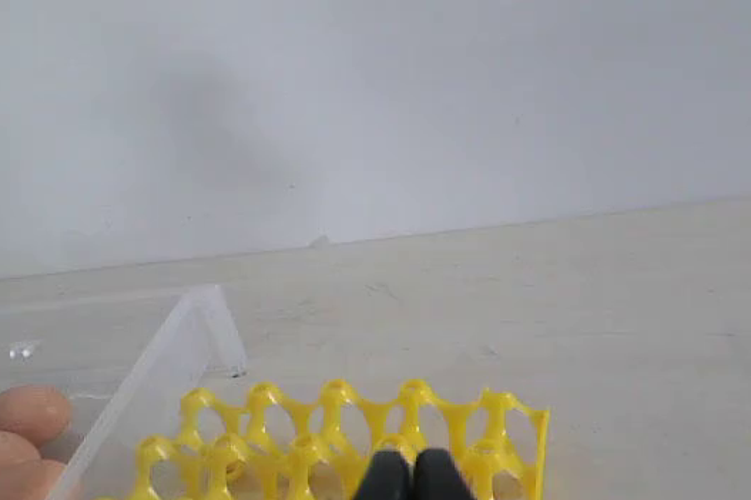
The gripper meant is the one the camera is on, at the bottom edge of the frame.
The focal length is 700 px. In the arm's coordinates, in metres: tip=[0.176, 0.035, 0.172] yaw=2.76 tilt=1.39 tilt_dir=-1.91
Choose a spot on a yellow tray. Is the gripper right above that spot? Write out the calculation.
Yellow tray: pixel (271, 472)
Spot straight below the gripper: below the picture
Gap right in the picture ~ -0.118 m
Gap up in the picture ~ 0.210 m
Picture right, in the arm's axes = (cos(yaw), sin(yaw)) = (cos(2.76), sin(2.76)) = (-0.928, 0.372)
Picture up, in the arm's axes = (-sin(yaw), cos(yaw)) = (-0.372, -0.928)
Move = gap right * picture right + gap up * picture up = -0.118 * (-0.928, 0.372) + 0.210 * (-0.372, -0.928) = (0.031, -0.239) m
New position = tip + move = (0.176, 0.035) + (0.031, -0.239) = (0.207, -0.204) m
Length of the move = sqrt(0.031**2 + (-0.239)**2) = 0.241 m
Lined up (within 0.02 m)? 0.241 >= 0.02, so no
